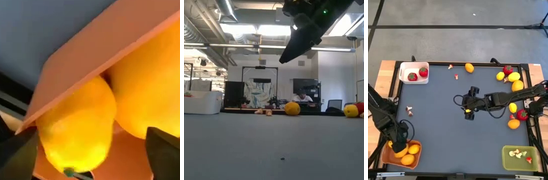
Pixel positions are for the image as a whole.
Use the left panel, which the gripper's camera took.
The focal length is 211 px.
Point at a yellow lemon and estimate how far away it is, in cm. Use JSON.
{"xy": [75, 131], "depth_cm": 10.8}
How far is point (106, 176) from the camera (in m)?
0.180
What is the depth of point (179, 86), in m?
0.117
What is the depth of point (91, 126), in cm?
10.9
